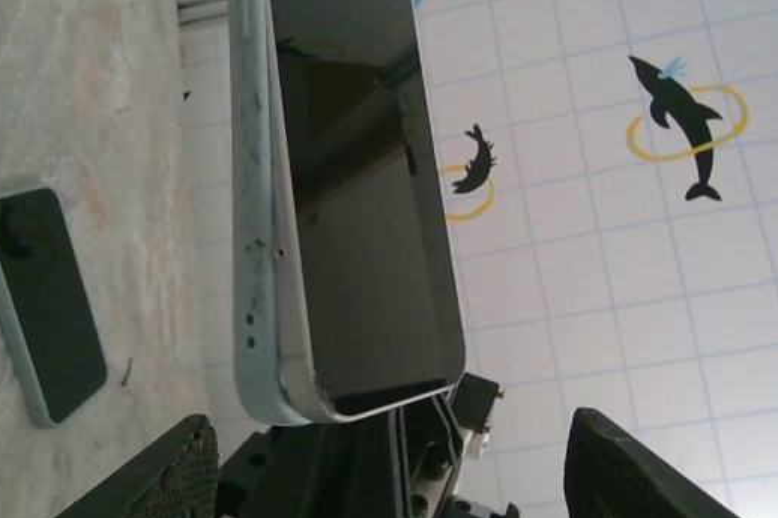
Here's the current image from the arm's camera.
fingertips → the phone at 17,228	347 millimetres
